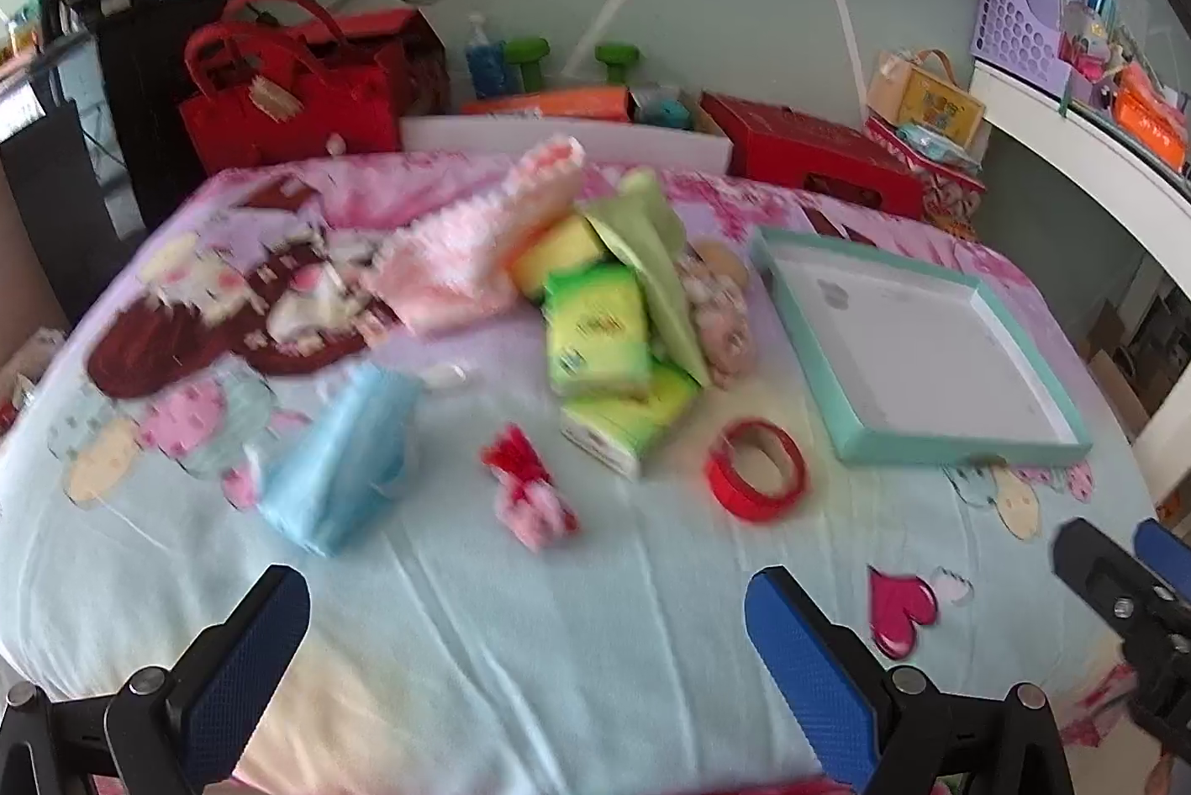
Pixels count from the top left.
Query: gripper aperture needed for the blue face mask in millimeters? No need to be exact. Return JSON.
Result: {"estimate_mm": 52}
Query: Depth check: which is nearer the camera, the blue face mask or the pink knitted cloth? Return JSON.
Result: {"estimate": "blue face mask"}
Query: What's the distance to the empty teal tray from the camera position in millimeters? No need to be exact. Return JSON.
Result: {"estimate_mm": 234}
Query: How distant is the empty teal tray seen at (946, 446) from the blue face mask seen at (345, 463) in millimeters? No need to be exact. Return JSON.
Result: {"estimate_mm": 332}
